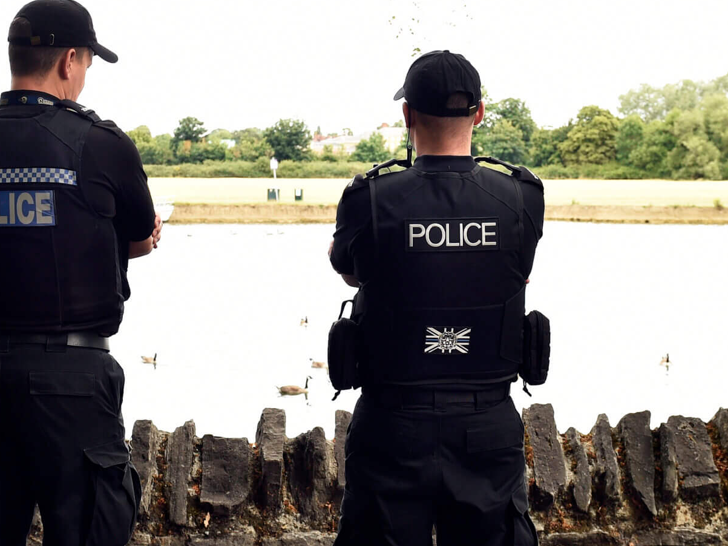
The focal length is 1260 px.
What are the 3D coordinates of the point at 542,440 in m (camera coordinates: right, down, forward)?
(0.67, 0.63, 4.80)

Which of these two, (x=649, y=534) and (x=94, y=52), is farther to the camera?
(x=649, y=534)

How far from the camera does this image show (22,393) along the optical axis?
347 centimetres

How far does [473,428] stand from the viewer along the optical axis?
360cm

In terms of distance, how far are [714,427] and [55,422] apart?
2734mm

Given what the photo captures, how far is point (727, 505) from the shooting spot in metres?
4.81

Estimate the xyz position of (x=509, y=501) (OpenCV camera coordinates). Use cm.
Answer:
(42, 66, 366)

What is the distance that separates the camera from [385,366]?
363 centimetres

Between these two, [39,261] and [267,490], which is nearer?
[39,261]

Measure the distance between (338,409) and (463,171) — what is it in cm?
137

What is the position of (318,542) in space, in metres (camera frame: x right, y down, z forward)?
(-0.16, 0.96, 4.48)

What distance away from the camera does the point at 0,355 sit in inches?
138

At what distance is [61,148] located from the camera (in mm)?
3547

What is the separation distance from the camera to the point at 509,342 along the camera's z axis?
3693mm

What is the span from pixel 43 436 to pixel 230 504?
3.62 feet

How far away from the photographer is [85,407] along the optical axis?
138 inches

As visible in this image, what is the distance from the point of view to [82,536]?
3524 mm

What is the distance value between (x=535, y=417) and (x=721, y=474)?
0.72 metres

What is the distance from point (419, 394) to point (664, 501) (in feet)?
5.16

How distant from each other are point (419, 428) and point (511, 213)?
673 millimetres

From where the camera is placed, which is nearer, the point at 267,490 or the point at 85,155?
the point at 85,155
